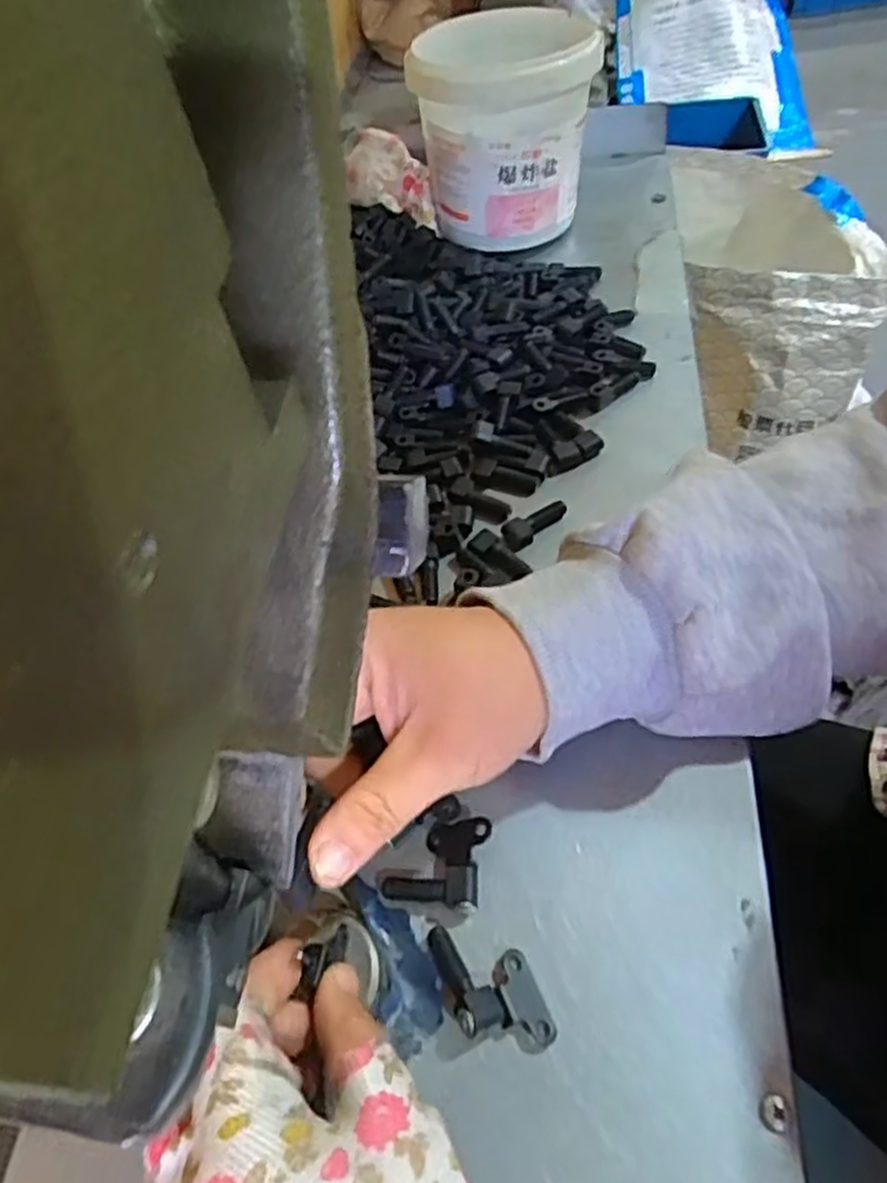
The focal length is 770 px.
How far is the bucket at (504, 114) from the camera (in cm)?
53.9
